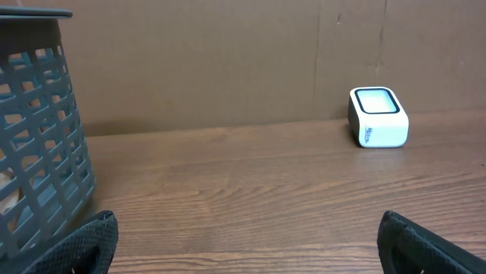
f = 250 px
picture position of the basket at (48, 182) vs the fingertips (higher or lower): Higher.
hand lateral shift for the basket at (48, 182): Left 230 mm.
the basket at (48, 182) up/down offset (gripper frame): Down 100 mm.
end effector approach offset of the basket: 163 mm.
